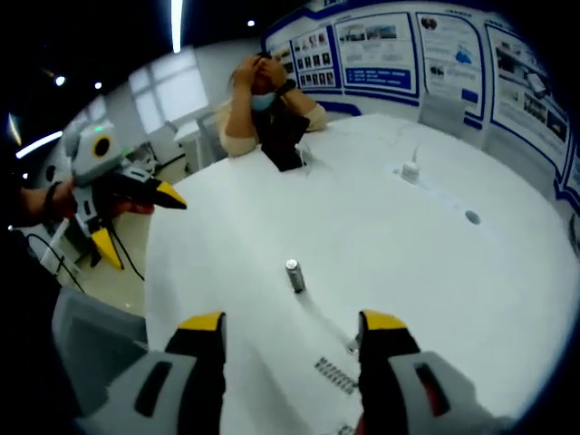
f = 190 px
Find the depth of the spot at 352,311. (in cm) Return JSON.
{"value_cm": 19.8}
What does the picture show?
A fisheye view past yellow-tipped gripper fingers shows a white table with a small silver cylinder on it, a masked person sitting with their hands to their head, another gripper held at the left, and display boards on the wall.
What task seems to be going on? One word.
Manipulation
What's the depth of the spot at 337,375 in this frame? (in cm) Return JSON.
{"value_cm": 14.6}
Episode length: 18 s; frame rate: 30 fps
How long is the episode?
18 s
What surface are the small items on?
A white tabletop
